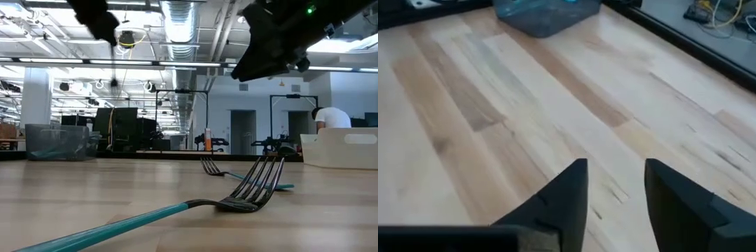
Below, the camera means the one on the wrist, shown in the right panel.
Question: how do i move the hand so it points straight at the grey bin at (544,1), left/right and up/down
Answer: left by 8.5 centimeters, then up by 7.8 centimeters

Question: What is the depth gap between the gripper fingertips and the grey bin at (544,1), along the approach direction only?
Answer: 37.5 centimeters

